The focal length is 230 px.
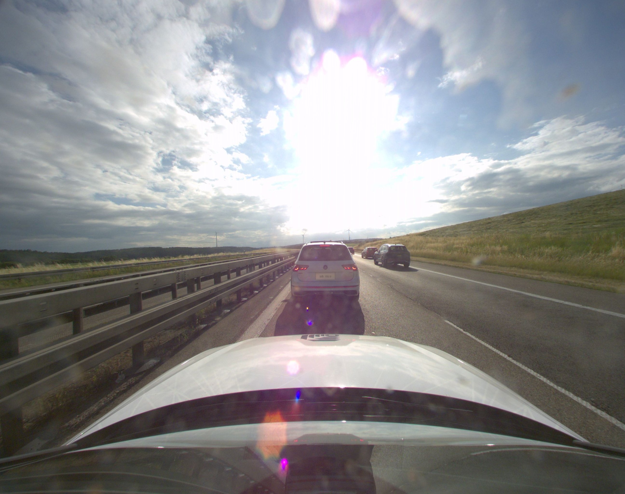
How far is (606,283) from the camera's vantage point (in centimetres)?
914

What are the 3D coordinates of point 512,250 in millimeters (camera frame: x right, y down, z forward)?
(17326, 416, 20719)

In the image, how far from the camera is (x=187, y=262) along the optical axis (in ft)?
91.8

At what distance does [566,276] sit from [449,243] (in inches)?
1164

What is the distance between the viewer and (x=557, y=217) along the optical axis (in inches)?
1583

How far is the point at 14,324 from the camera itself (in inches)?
229

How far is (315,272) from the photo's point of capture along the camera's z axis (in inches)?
227

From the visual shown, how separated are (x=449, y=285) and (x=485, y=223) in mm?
66480

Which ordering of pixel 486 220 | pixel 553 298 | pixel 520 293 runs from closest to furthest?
pixel 553 298
pixel 520 293
pixel 486 220

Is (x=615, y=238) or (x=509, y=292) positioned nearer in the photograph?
(x=509, y=292)

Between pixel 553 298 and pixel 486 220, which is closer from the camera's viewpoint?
pixel 553 298

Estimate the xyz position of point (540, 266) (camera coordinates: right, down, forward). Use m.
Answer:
(12.85, 1.20, 13.42)

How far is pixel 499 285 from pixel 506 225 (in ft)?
165

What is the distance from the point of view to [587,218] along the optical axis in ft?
106

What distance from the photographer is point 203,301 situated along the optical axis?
4.34 metres

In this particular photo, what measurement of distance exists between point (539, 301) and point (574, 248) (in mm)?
18926

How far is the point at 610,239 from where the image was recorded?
18.0m

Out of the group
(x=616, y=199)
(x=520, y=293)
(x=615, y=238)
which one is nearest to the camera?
(x=520, y=293)

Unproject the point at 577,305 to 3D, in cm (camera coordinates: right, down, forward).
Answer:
(639, 146, 574)

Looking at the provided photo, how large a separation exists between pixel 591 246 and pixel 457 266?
10.9m

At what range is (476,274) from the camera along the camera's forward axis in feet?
39.5

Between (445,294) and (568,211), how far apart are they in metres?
59.9
